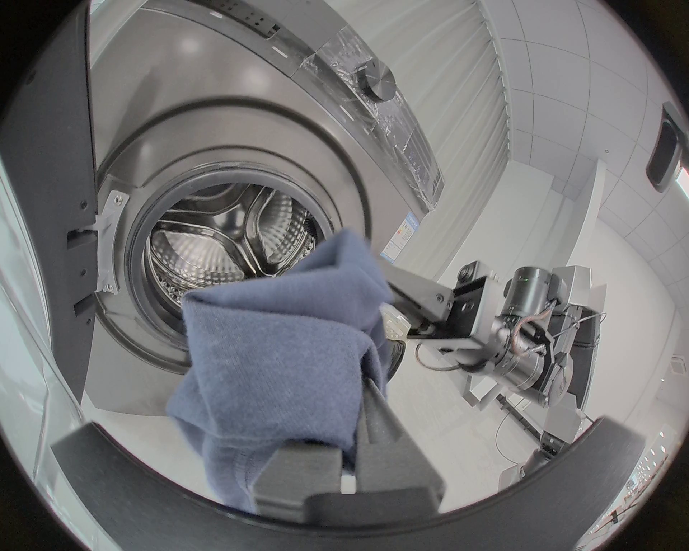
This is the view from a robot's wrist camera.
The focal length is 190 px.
| the drum located at <215, 247> / pixel <489, 144> distance (centimetres) | 231.7 |
| greater camera distance (the drum located at <215, 247>, pixel <489, 144>) | pixel <489, 144> |
| real distance pixel <259, 268> to pixel <411, 159> (centimetres) | 53.7 |
| distance from camera to pixel <264, 127> (centimetres) | 17.0 |
| camera depth of pixel <319, 172> (centimetres) | 24.1 |
